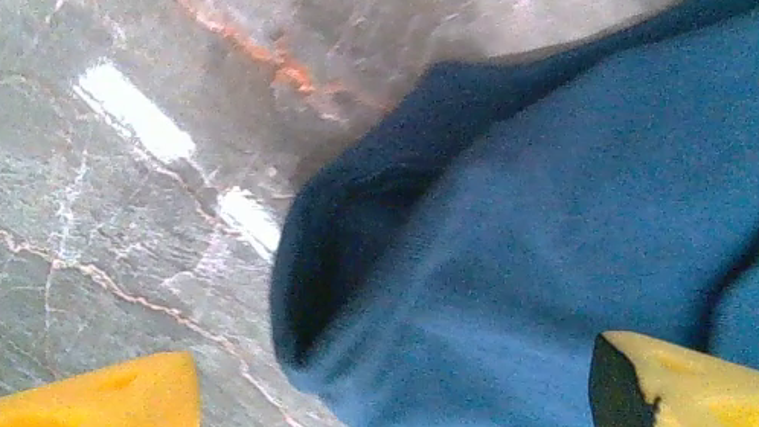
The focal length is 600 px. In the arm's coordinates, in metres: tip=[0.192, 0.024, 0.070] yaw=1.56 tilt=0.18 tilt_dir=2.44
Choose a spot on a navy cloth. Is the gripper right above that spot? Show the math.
Navy cloth: at (668, 180)
Spot straight below the gripper: (368, 227)
Error right in the picture ~ 0.072 m
Error up in the picture ~ 0.008 m
Picture right, in the arm's axes = (cos(yaw), sin(yaw)) = (cos(1.56), sin(1.56)) = (0.011, 1.000)
Picture up, in the arm's axes = (-sin(yaw), cos(yaw)) = (-1.000, 0.011)
Move = error right * picture right + error up * picture up = 0.072 * (0.011, 1.000) + 0.008 * (-1.000, 0.011) = (-0.007, 0.072) m
New position = tip + move = (0.192, 0.024) + (-0.007, 0.072) = (0.185, 0.096) m
Distance to move = sqrt((-0.007)**2 + 0.072**2) = 0.072 m
Lined up (within 0.02 m)? 0.072 >= 0.02, so no
